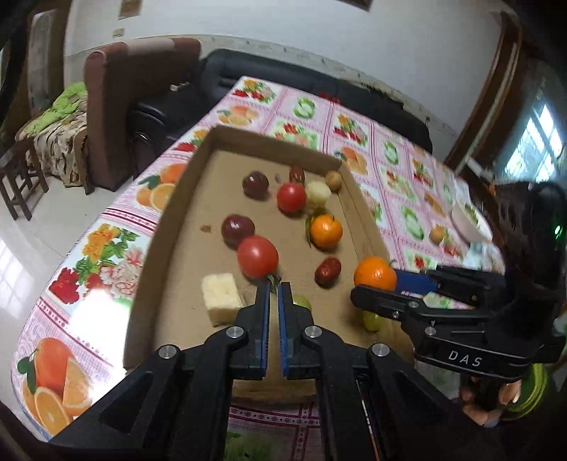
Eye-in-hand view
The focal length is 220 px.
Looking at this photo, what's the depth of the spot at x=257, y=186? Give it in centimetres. The depth is 23.3 centimetres.
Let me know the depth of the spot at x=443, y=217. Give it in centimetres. Estimated at 39.7 centimetres.
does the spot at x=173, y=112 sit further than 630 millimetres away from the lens yes
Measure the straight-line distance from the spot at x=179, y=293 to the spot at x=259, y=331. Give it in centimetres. I'd say 9.7 centimetres.
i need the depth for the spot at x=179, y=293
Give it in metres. It's 0.151 metres away.
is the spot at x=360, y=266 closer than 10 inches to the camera yes
